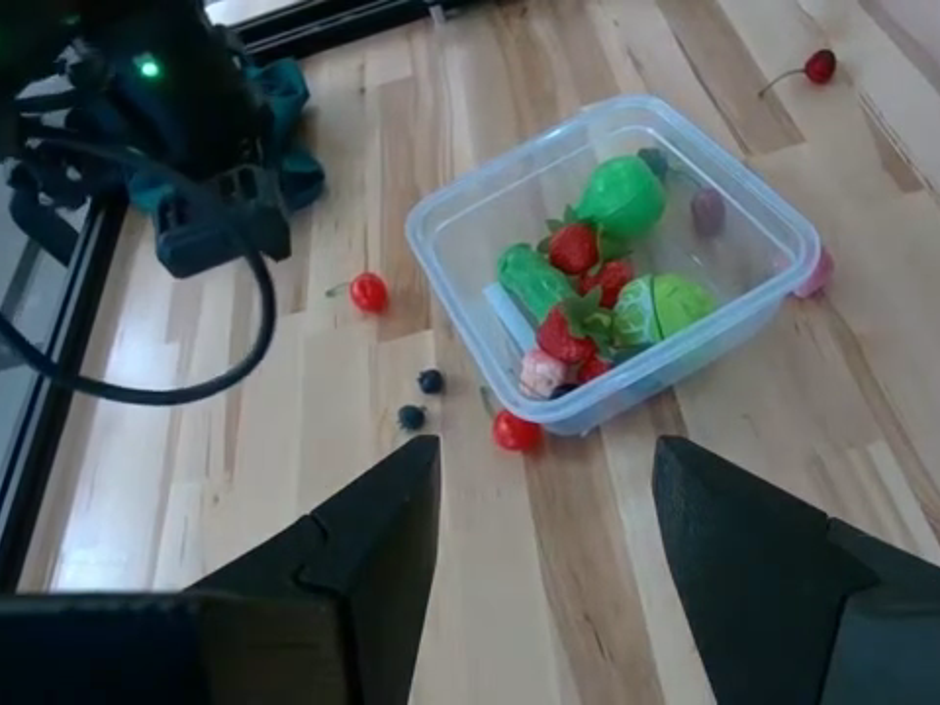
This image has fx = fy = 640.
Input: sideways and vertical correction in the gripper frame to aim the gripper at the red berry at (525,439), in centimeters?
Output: 0.1 cm to the right, 9.9 cm down
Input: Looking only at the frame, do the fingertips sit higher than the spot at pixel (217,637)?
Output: yes
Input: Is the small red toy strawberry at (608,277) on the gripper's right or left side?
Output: right
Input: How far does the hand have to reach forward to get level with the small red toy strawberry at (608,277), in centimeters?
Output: 25.7 cm
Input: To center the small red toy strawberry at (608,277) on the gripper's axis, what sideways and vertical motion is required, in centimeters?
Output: 4.8 cm to the right, 2.4 cm down
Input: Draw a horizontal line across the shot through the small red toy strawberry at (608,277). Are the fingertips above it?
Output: no
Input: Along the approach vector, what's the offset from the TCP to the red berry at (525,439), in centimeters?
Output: 20.4 cm
